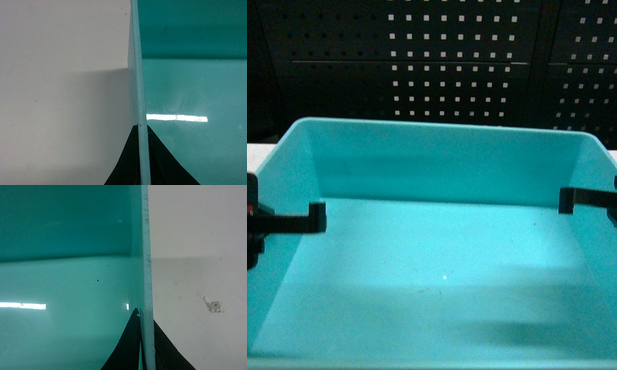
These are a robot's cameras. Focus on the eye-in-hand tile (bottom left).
What is the depth value of the small printed marker @ (214, 306)? No need to be exact. Tell me briefly.
It's 17 cm away.

dist the small printed marker @ (214, 306) to the box @ (69, 281)? No need to be exact. Tell me briefly.
Estimated: 17 cm.

Has the box @ (69, 281) got more than 9 cm of space between it and the camera?
yes

Which lies at a shorter distance from the camera: the point at (42, 270) or the point at (181, 201)? Tell me briefly.
The nearer one is the point at (42, 270).

Which sits closer to the camera, the point at (171, 242) or the point at (97, 330), in this frame? Tell me briefly.
The point at (97, 330), I think.

At what distance from the camera does the point at (27, 301) appear? No need to be exact. Tell me briefly.
17 cm, roughly.

What's the depth of the point at (43, 267) in this frame? No need to be exact. Tell me briefly.
That's 18 cm.

Camera distance of the point at (67, 255)? No need to be exact. Tell me briefly.
Looks like 18 cm.

